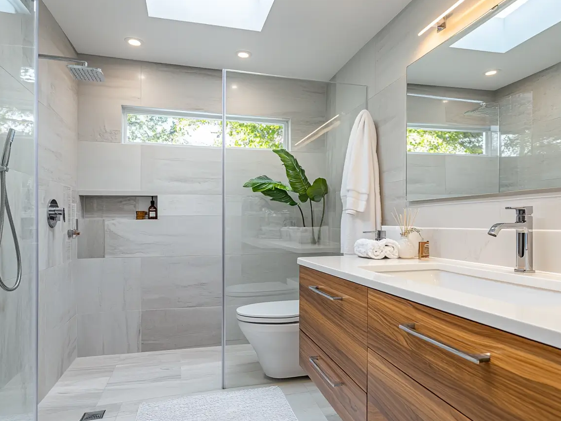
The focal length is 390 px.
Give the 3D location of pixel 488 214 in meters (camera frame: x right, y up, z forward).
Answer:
(0.88, -0.02, 1.63)

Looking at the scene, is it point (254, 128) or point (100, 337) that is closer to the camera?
point (254, 128)

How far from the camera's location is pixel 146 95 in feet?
10.6

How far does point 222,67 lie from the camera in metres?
3.30

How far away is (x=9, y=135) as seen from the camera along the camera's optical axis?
140 centimetres

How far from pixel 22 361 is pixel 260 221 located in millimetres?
1368

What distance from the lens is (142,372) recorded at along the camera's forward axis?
2.73 m

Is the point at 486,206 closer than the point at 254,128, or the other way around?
the point at 486,206

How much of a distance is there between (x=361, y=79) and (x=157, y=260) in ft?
6.93

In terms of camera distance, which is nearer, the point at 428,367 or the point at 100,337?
the point at 428,367

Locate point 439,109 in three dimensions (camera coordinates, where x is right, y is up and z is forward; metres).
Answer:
(0.80, 0.51, 1.95)

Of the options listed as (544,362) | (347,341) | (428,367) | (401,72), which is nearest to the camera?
(544,362)

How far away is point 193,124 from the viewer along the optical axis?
3391 mm

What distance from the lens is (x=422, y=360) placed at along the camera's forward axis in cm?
99

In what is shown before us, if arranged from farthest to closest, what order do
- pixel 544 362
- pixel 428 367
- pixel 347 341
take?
1. pixel 347 341
2. pixel 428 367
3. pixel 544 362

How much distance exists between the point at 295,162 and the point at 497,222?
1.24m

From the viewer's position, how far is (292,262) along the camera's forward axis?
8.14ft

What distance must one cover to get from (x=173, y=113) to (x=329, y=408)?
100 inches

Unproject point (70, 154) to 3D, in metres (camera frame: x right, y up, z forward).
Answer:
(-1.52, 0.40, 2.86)

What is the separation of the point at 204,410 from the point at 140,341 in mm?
1199

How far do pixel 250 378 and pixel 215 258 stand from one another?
1102 millimetres

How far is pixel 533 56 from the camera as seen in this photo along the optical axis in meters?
1.42

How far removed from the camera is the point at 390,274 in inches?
63.4
